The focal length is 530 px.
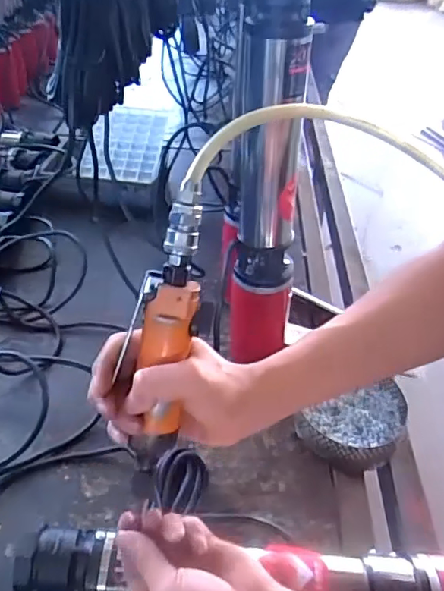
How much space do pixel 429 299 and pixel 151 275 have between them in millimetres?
217

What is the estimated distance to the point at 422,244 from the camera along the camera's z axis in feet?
8.519

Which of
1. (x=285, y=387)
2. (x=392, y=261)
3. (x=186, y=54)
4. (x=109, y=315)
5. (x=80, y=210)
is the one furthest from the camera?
(x=392, y=261)

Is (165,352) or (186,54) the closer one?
(165,352)

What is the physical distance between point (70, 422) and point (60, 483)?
0.073m

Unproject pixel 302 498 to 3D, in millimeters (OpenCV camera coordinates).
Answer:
(91, 227, 621)

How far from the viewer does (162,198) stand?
1.113 metres

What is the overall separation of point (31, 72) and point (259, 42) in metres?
1.272

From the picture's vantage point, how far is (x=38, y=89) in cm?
144.6

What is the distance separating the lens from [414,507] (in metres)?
0.614

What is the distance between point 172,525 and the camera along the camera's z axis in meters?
0.415

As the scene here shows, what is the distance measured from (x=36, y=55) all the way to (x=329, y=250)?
3.484 feet

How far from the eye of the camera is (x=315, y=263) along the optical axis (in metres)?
1.088

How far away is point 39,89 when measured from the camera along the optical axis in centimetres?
144.7

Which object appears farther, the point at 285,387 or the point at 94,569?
the point at 94,569

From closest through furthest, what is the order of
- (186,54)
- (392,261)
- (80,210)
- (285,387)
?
(285,387) → (80,210) → (186,54) → (392,261)

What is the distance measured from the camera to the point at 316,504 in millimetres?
618

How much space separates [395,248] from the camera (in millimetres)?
2598

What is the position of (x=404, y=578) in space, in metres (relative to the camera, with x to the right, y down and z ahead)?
(0.166, 0.255, 0.508)

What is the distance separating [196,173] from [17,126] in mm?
1193

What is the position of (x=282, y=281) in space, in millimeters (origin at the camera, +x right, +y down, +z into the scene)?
(73, -18, 639)

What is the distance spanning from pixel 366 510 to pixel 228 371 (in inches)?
13.00

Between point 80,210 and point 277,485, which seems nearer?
point 277,485
